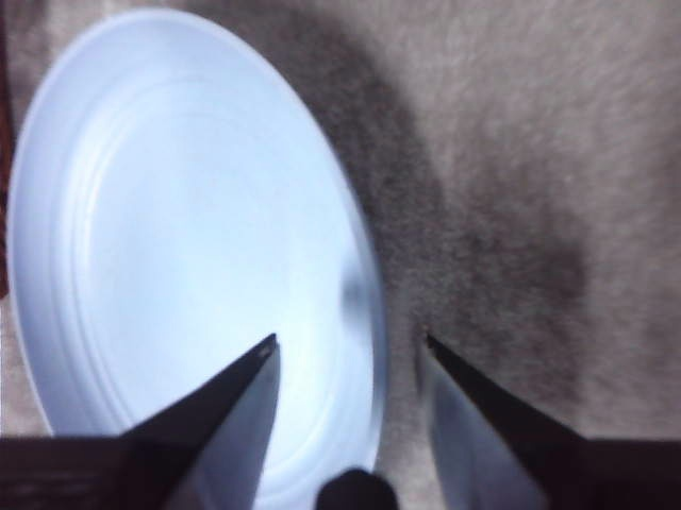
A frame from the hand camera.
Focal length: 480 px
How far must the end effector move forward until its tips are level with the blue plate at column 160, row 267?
Still 0.080 meters.

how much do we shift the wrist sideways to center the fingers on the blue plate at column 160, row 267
Roughly 0.079 meters left for the blue plate at column 160, row 267.

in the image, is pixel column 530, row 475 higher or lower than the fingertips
In the image, pixel column 530, row 475 appears lower than the fingertips.

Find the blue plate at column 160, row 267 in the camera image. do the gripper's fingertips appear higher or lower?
The gripper's fingertips are lower in the camera image.

